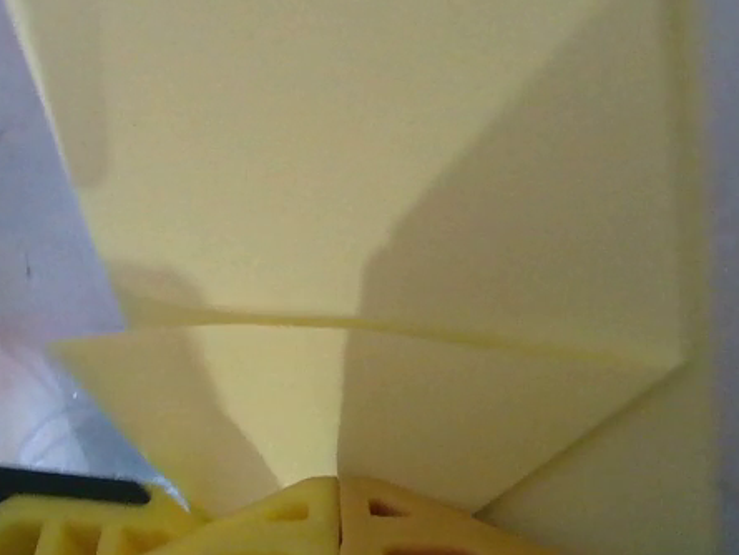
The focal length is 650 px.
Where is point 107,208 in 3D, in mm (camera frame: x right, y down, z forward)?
(-48, -13, 116)

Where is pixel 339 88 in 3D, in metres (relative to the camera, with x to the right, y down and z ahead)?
(-0.003, -0.020, 0.070)

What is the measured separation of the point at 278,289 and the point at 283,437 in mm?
25

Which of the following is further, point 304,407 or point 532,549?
point 304,407

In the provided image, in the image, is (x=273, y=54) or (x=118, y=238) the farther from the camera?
(x=118, y=238)

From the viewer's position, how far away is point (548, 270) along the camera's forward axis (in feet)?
0.202

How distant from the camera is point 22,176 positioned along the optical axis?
143 mm

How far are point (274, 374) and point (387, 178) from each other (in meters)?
0.039

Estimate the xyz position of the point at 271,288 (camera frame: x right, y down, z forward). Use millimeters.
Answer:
(-14, 2, 92)

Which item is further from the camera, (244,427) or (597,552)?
(244,427)

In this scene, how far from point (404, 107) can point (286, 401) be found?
4.9cm

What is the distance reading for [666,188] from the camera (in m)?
0.052

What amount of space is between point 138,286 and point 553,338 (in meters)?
0.082

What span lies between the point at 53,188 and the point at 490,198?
0.343ft

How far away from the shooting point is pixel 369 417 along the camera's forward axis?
85 millimetres

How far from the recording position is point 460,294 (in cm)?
7.0

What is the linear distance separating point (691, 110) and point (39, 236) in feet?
0.466

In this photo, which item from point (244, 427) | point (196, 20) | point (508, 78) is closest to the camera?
point (508, 78)

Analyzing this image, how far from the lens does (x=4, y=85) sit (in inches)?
5.16

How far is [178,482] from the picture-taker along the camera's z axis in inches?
5.05

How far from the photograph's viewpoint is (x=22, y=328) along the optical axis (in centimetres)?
18.3

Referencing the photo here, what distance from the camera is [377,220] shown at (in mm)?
74

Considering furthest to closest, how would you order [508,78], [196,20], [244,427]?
1. [244,427]
2. [196,20]
3. [508,78]
